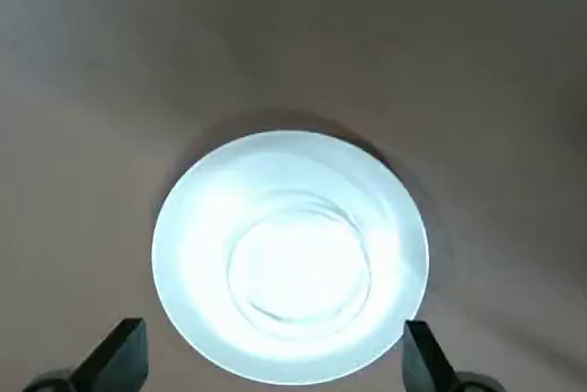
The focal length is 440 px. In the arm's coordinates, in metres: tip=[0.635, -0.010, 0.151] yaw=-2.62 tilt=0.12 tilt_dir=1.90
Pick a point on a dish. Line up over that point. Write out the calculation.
Dish: pixel (290, 258)
Going straight down, the gripper lands at: (296, 210)
Error right in the picture ≈ -0.005 m
Error up in the picture ≈ -0.034 m
Picture right, in the arm's axes = (cos(yaw), sin(yaw)) = (cos(-2.62), sin(-2.62)) = (-0.867, -0.498)
Picture up, in the arm's axes = (-sin(yaw), cos(yaw)) = (0.498, -0.867)
Move = error right × picture right + error up × picture up = -0.005 × (-0.867, -0.498) + (-0.034) × (0.498, -0.867) = (-0.013, 0.032) m
Goal = tip + move = (0.635, -0.010) + (-0.013, 0.032) = (0.622, 0.022) m
Distance to move = √((-0.013)² + 0.032²) = 0.035 m
Lined up before moving (within 0.02 m)? 0.035 ≥ 0.02, so no
